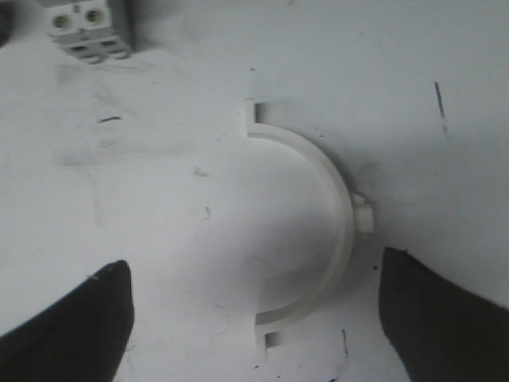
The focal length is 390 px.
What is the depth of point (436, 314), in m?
0.088
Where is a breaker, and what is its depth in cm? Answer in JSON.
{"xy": [91, 29], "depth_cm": 21.4}
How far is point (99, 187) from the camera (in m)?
0.249
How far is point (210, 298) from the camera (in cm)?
24.4
